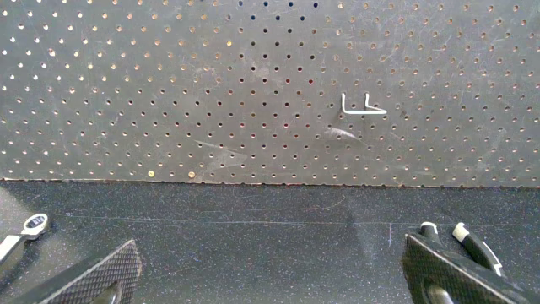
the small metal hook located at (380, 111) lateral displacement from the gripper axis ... 11 centimetres to the right
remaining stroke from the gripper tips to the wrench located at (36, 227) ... 13 centimetres
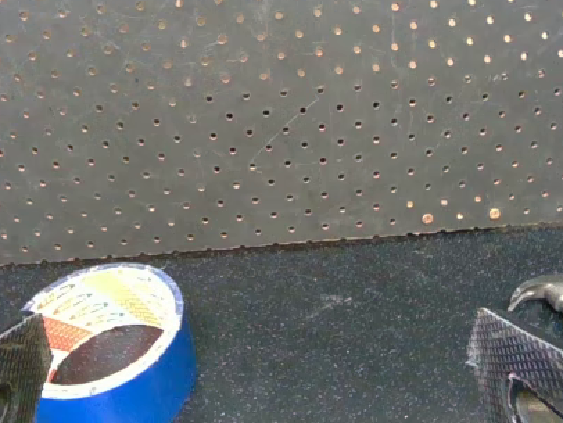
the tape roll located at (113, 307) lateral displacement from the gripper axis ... 9 centimetres to the left
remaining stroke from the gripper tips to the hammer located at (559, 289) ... 14 centimetres
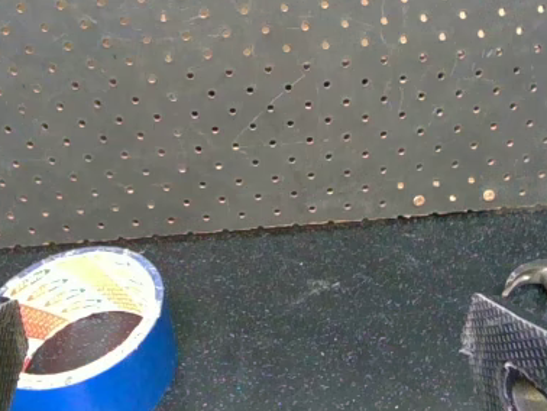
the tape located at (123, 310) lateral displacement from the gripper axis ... 8 centimetres to the left
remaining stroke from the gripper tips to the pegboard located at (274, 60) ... 23 centimetres
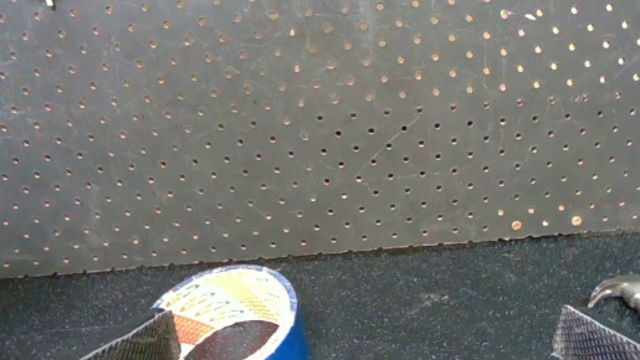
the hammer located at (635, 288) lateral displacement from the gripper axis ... 18 centimetres to the right
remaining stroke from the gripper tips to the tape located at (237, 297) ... 13 centimetres
